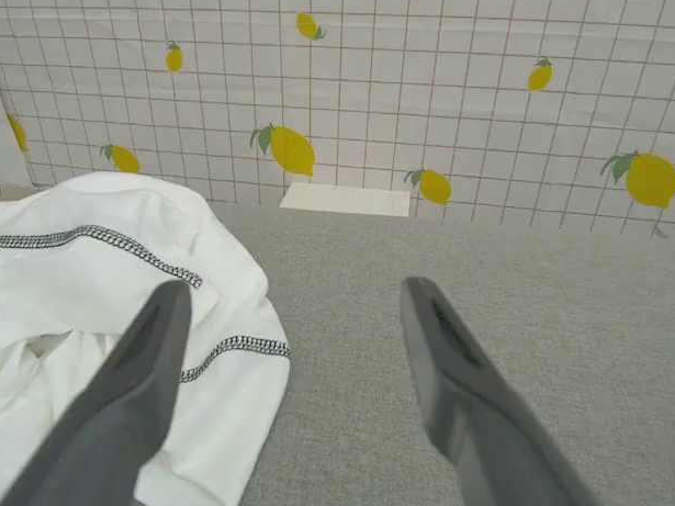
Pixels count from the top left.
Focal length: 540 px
Would you say the point at (47, 103) or the point at (114, 389) is farther from the camera? point at (47, 103)
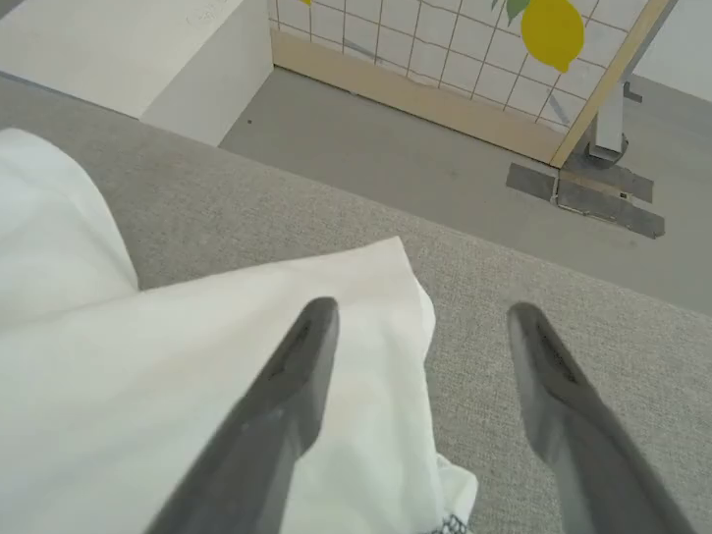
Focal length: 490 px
Would you say the point at (191, 9) or the point at (372, 155) is farther from the camera? point at (372, 155)
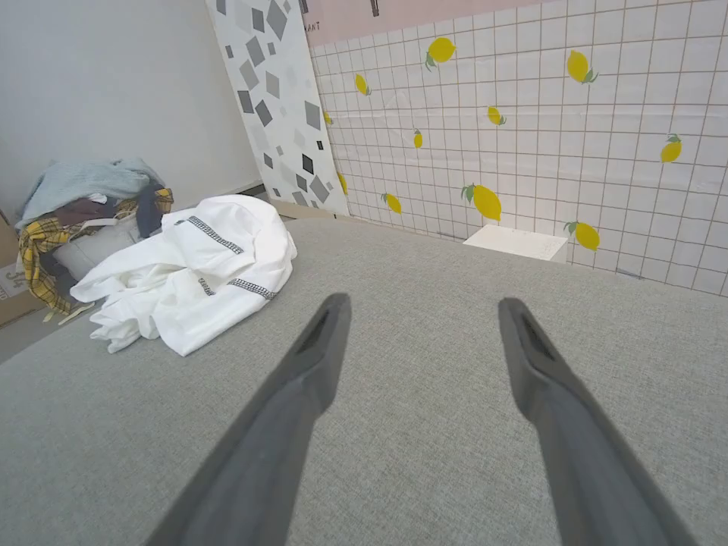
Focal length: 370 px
Would you say the point at (101, 103) or the point at (562, 164) is farther from the camera? point at (101, 103)
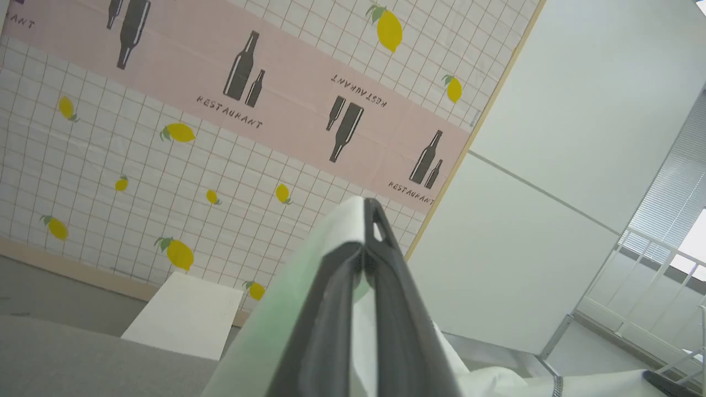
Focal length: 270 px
Would you say the point at (483, 259) or the point at (438, 22) is farther from the camera? point at (483, 259)
